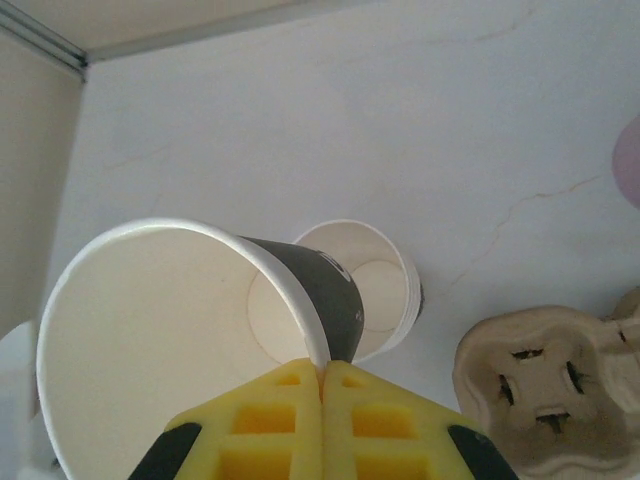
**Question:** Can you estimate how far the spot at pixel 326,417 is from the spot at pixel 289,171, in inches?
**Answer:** Straight line: 15.9 inches.

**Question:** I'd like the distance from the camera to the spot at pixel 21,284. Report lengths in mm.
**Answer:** 628 millimetres from the camera.

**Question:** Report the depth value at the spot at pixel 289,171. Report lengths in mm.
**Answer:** Somewhere near 453 millimetres.

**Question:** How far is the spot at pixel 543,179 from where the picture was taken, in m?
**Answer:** Maybe 0.347 metres.

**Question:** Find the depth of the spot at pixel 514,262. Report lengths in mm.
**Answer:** 345 millimetres from the camera.

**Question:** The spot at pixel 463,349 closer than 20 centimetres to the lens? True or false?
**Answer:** false

